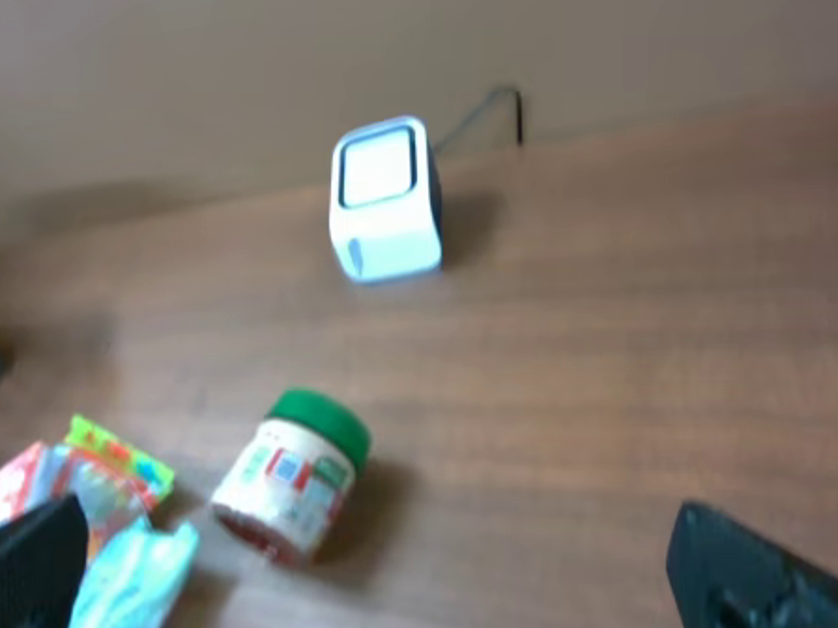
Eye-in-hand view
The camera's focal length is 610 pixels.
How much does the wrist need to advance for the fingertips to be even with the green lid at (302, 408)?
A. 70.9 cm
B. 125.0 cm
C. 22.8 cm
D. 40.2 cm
C
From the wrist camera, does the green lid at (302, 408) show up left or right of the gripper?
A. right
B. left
B
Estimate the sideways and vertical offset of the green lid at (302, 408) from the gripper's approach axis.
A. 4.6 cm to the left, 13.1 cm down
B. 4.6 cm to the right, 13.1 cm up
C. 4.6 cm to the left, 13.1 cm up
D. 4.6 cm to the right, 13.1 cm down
A
